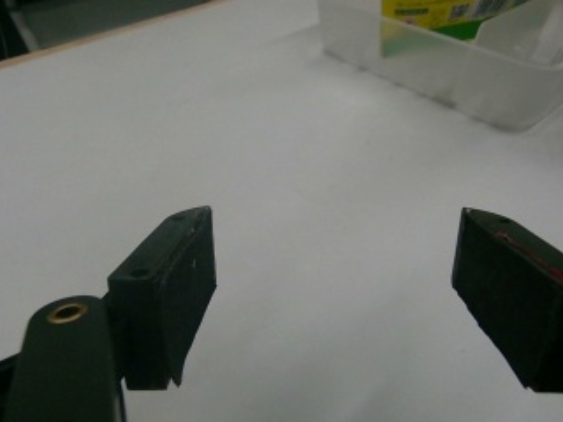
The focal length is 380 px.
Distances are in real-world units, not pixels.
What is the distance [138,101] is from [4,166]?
10.7 centimetres

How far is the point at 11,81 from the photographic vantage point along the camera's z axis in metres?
0.36

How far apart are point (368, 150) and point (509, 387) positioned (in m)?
0.16

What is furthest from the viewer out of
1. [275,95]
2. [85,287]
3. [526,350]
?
[275,95]

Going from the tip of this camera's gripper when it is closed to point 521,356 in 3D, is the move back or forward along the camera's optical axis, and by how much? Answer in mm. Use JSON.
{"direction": "back", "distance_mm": 38}

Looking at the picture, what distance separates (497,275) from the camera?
0.271 ft

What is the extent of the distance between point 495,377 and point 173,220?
14.4cm

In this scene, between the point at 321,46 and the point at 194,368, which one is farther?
the point at 321,46

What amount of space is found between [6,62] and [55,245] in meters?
0.28

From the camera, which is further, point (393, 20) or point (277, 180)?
point (393, 20)

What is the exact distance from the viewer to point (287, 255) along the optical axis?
202 mm

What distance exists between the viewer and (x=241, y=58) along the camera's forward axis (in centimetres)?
37.0

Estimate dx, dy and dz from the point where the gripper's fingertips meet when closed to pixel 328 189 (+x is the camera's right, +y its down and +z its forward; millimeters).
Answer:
(14, -21, 123)

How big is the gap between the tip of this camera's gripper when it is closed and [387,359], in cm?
7.9

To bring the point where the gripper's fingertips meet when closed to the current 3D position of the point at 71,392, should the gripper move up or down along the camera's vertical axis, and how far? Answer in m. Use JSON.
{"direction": "down", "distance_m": 0.016}

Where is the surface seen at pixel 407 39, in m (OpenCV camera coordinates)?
(0.096, -0.130, 0.285)

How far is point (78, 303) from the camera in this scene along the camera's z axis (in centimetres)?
7.1

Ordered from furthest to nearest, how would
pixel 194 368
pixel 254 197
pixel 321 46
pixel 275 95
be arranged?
pixel 321 46
pixel 275 95
pixel 254 197
pixel 194 368

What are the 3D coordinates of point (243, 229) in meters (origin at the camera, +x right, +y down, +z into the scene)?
(-0.021, 0.010, 0.217)

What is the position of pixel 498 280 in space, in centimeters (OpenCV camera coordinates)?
(4.8, 1.5, 8.2)

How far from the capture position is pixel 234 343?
170 mm

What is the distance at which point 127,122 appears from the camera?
0.30m

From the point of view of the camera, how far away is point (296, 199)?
231 millimetres

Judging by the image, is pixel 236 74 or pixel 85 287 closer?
pixel 85 287

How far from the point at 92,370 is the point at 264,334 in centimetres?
12.4

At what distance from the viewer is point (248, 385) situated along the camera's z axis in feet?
0.52

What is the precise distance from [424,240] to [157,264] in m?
0.17
